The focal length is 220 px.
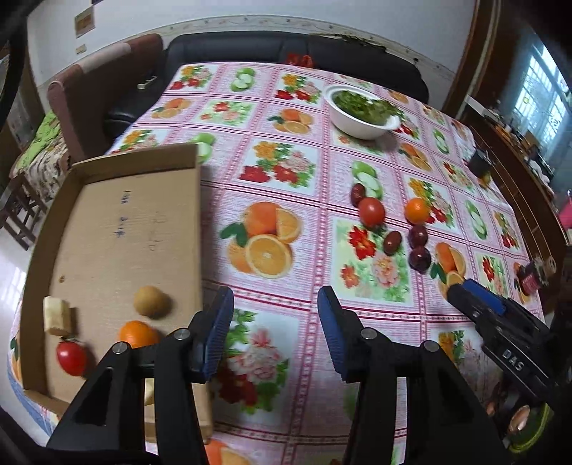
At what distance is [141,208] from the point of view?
218mm

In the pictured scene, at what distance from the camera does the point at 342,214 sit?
0.816 feet

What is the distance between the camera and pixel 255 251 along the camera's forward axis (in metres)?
0.211

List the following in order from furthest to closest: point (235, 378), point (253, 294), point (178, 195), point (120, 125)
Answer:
point (120, 125) > point (178, 195) > point (253, 294) > point (235, 378)

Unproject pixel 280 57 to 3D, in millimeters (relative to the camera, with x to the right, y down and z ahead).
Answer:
(35, -1070, 1019)

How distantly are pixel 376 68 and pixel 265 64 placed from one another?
1118 mm

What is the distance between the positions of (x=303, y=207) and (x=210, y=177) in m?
0.121

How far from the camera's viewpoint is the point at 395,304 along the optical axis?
190 millimetres

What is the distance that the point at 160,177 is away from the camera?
0.816ft

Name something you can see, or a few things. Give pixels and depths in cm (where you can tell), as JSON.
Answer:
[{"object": "tomato", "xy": [72, 358]}, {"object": "pale yellow chunk", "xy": [56, 317]}, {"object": "brown round fruit", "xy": [152, 301], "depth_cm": 14.9}, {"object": "cardboard tray", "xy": [118, 229], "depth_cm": 19.9}]

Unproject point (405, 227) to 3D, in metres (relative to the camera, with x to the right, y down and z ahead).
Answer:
(0.167, -0.009, 0.248)

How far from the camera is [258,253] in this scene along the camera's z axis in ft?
0.690

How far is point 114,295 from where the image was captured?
0.526 feet

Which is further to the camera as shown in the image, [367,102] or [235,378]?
[367,102]

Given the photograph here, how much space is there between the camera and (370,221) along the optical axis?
8.88 inches

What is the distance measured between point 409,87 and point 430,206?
53.87 inches

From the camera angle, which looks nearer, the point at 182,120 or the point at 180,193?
the point at 180,193

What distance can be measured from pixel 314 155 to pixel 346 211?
0.340 ft
